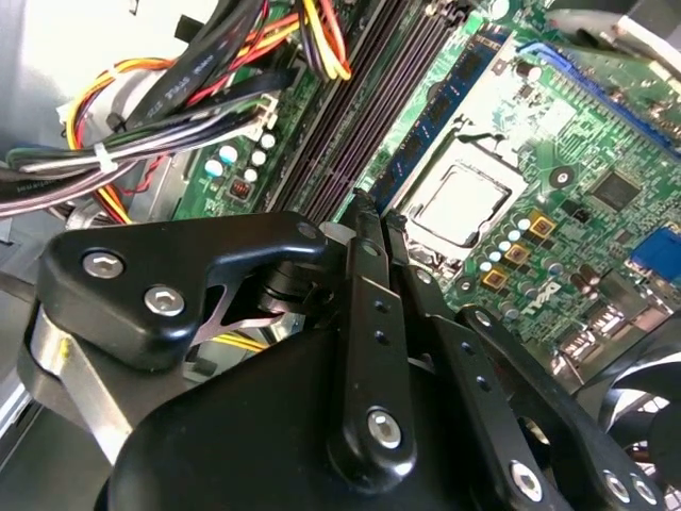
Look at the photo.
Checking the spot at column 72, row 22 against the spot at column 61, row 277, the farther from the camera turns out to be the spot at column 72, row 22.
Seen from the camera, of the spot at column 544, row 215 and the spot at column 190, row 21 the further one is the spot at column 544, row 215.
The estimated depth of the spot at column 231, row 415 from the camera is 6.2cm.
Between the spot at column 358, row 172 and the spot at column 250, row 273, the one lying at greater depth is the spot at column 358, row 172.
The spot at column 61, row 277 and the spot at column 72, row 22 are 17.1cm apart.
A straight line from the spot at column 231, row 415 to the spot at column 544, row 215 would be 19.7cm long.
